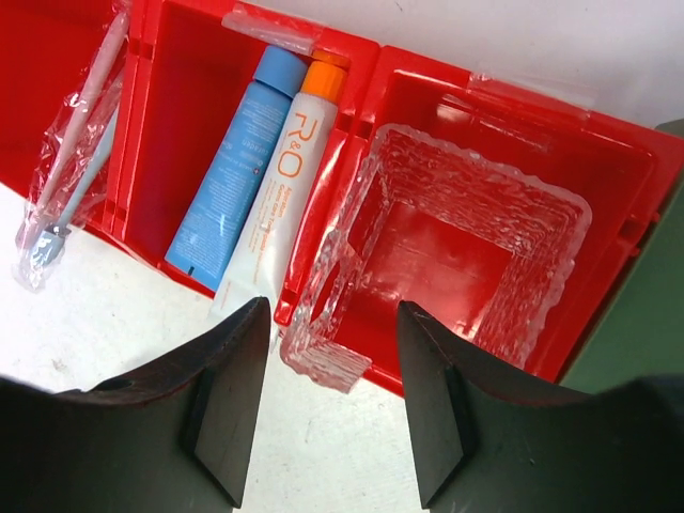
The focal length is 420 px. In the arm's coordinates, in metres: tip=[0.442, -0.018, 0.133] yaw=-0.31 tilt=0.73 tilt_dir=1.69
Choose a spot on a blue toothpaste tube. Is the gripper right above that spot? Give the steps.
Blue toothpaste tube: at (235, 176)
Where the gripper would land: (405, 244)
Gap right in the picture: about -0.097 m
Gap up in the picture: about 0.041 m
Picture right, in the arm's axes = (cos(yaw), sin(yaw)) = (cos(-0.31), sin(-0.31)) = (0.952, -0.305)
Picture up, in the arm's axes = (-sin(yaw), cos(yaw)) = (0.305, 0.952)
Move = gap right * picture right + gap up * picture up = -0.097 * (0.952, -0.305) + 0.041 * (0.305, 0.952) = (-0.080, 0.069) m
Goal = tip + move = (0.442, -0.018) + (-0.080, 0.069) = (0.362, 0.051) m
Length of the move = sqrt((-0.080)^2 + 0.069^2) = 0.106 m
Lined up (within 0.02 m)? 0.106 >= 0.02, so no
